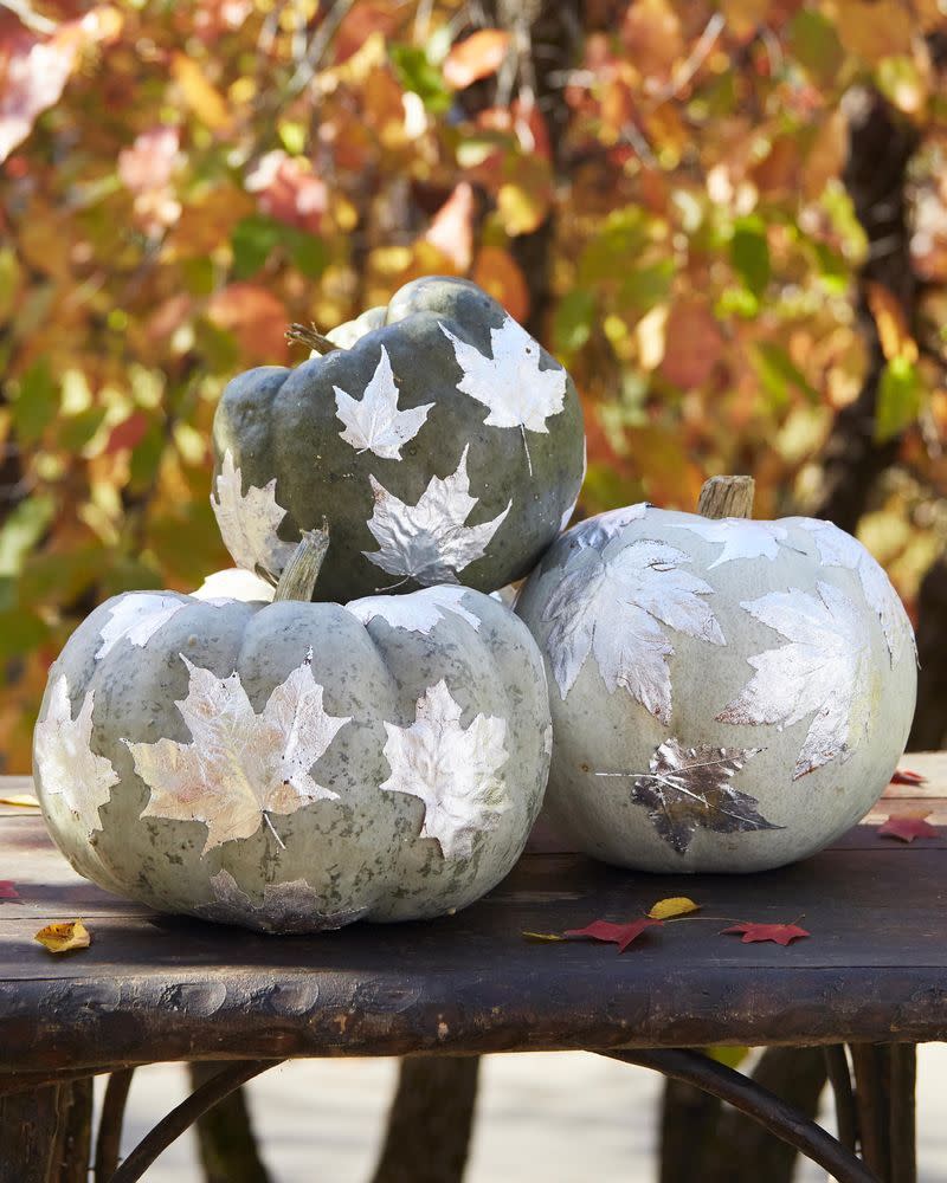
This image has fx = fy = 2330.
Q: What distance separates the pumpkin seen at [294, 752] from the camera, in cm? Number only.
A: 120.8
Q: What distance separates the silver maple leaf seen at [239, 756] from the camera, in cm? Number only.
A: 121.4
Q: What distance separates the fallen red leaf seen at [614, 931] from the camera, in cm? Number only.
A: 121.8
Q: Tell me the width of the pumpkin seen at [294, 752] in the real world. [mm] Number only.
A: 272
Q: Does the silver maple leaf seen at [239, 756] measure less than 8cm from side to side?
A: Nope.
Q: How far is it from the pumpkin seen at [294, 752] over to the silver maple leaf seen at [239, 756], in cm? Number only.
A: 3.0
